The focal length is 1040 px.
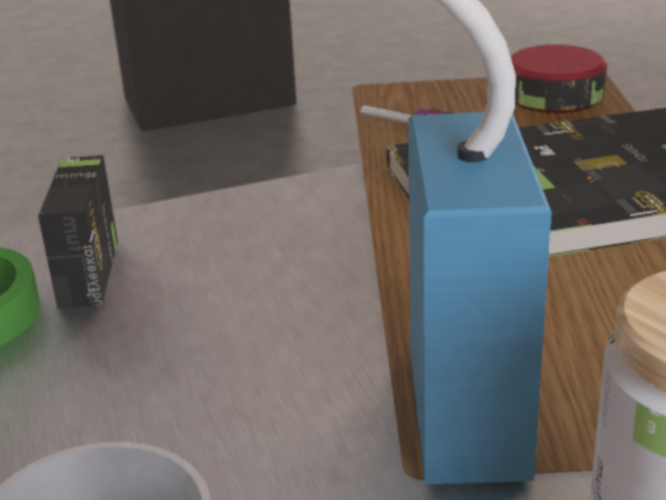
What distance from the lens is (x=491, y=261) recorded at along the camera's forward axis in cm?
43.3

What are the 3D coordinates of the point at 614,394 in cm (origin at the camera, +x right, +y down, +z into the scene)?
(9.6, 4.9, 35.6)

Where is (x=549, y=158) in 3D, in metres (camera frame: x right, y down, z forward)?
(0.158, -0.067, 0.765)

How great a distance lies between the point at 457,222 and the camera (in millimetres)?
425

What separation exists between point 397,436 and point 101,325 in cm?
20.7

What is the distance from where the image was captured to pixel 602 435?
37.2 centimetres

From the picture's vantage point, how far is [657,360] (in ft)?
1.098

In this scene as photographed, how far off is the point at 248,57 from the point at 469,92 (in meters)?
2.029

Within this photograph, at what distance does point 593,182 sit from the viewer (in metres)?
0.726

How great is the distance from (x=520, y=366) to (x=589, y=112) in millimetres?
477

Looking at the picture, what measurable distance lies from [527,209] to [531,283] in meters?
0.034

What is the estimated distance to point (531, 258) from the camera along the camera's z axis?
1.419 feet

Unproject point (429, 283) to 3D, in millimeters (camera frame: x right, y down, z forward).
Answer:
(40, 14, 439)

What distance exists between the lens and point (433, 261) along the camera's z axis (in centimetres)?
43.4

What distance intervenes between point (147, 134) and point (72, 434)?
2.398 m

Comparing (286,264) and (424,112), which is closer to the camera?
(286,264)

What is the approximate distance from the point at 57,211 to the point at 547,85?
440 mm

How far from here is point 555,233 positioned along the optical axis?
0.672m

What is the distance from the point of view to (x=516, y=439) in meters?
0.479
